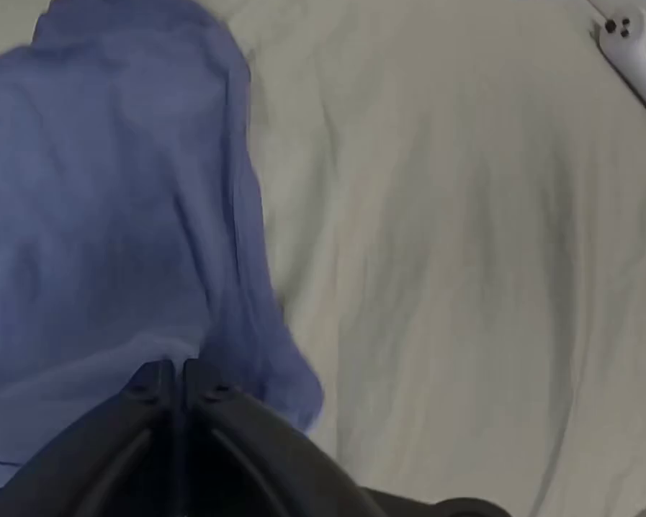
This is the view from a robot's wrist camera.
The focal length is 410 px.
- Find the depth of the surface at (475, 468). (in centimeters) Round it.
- 19 cm
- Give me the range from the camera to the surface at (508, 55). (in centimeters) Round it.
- 32 cm
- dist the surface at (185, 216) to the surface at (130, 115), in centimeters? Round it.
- 11 cm
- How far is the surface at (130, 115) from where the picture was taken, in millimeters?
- 268 mm
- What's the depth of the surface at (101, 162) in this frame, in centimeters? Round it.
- 25 cm
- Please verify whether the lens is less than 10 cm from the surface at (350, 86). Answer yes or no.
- no
